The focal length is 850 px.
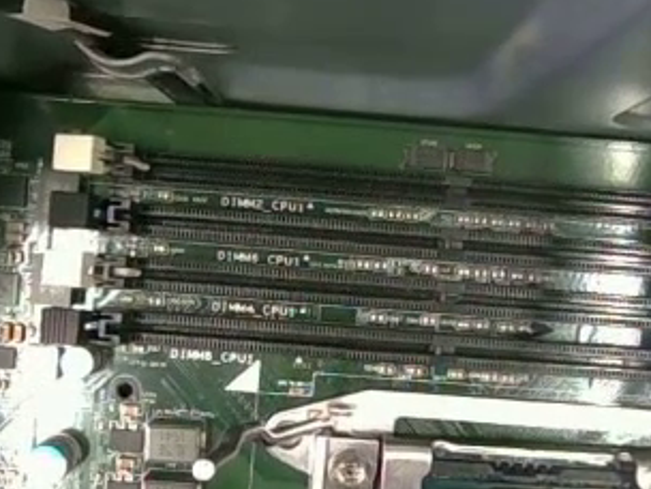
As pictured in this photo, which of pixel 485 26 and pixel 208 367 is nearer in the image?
pixel 485 26

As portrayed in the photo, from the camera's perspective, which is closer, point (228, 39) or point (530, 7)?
point (530, 7)

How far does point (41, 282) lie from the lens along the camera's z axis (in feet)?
0.492

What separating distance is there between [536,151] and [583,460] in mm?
62

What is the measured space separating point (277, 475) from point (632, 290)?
8.0 cm

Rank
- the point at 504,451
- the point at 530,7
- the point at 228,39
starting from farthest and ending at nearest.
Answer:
the point at 504,451, the point at 228,39, the point at 530,7

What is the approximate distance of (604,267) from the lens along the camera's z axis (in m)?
0.170

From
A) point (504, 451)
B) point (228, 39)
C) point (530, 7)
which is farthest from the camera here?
point (504, 451)

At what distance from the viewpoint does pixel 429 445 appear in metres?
0.165

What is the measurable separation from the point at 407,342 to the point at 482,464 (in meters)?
0.028

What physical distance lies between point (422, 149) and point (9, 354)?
0.300 feet

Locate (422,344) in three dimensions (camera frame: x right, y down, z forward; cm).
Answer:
(1.9, 2.0, 16.8)

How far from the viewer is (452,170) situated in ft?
0.556

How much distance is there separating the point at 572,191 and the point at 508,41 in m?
0.051

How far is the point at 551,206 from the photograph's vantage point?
17.0 cm

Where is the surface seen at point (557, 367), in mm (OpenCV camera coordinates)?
(46, 25, 169)

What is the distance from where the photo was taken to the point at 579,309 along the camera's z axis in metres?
0.170

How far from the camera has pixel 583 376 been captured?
0.170 metres

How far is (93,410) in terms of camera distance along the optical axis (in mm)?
166

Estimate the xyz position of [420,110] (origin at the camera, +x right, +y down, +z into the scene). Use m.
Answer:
(0.019, -0.027, 0.170)

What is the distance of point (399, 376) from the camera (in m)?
0.169

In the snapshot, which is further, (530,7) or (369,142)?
(369,142)

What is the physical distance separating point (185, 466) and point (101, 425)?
0.019 m
